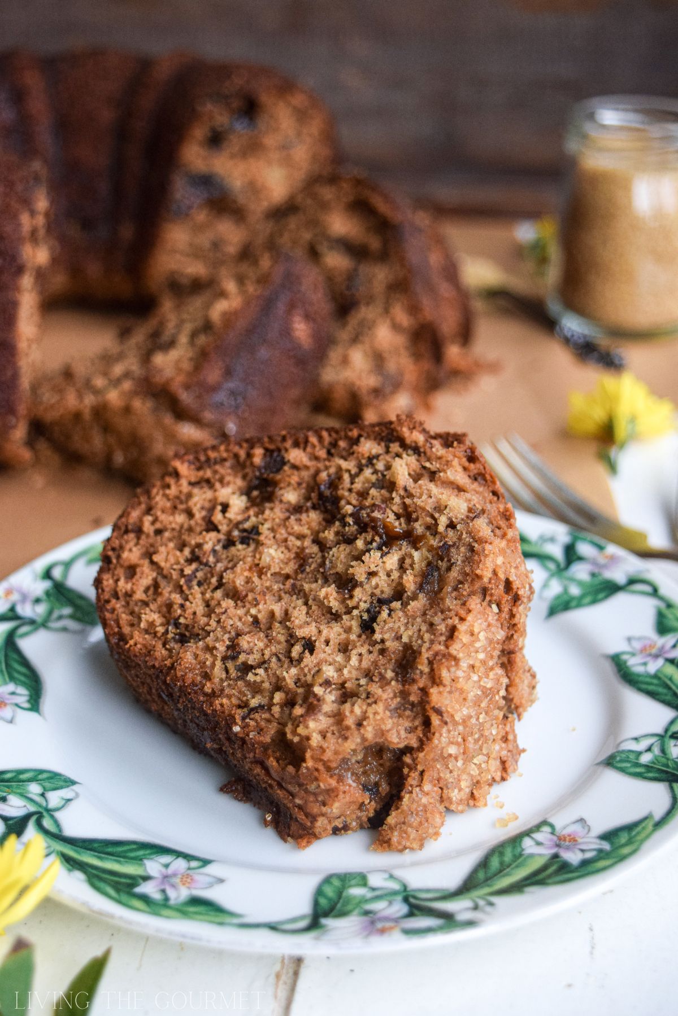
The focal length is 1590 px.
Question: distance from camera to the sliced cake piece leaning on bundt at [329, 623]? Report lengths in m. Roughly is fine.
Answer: 0.34

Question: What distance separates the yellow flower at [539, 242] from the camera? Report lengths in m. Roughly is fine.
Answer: 0.64

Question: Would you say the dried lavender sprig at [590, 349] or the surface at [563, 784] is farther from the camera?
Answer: dried lavender sprig at [590, 349]

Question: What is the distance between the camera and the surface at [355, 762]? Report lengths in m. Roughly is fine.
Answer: 0.32

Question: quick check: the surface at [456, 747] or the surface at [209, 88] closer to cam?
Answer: surface at [456, 747]

